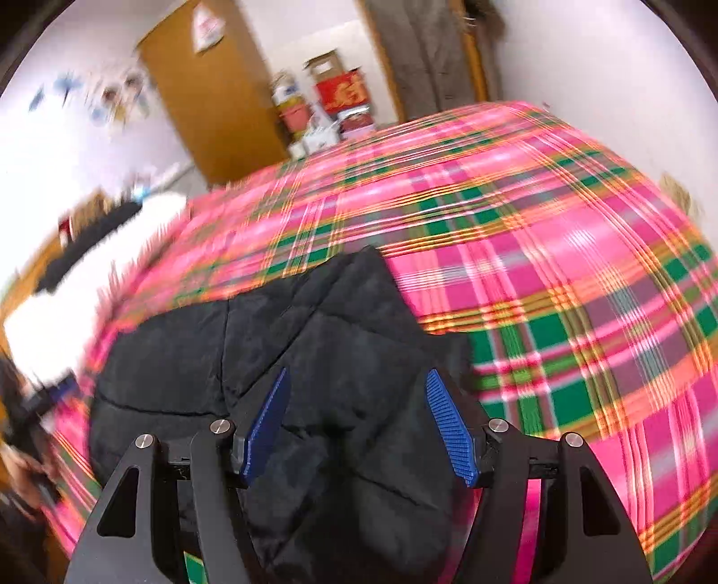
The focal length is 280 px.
Is distance camera to the plaid sheet at <560, 269> smaller than 0.5 m?

yep

please estimate depth for the wooden door at <210, 99>
Measure in meters.

1.490 m

Roughly how far is the wooden door at <210, 99> from the plaid sheet at <560, 269> in the actual scene (meters)?

2.416 m

please estimate depth for the surface at <540, 338>
Measure in meters.

0.218 m

